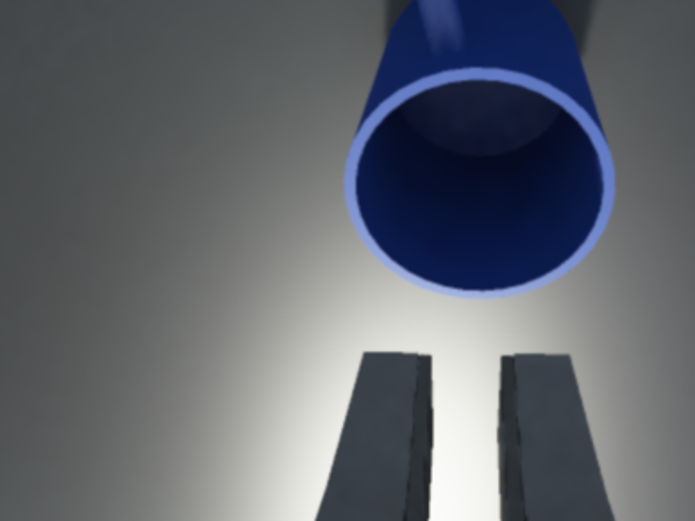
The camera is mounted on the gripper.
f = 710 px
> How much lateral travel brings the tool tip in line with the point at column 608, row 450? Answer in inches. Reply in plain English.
I'd say 3.1 in to the right.
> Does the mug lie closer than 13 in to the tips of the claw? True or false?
true
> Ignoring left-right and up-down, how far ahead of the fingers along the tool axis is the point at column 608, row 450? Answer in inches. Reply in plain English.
Close to 6.3 in.
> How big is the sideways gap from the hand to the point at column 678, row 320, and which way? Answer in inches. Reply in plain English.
For the point at column 678, row 320: 3.9 in to the right.
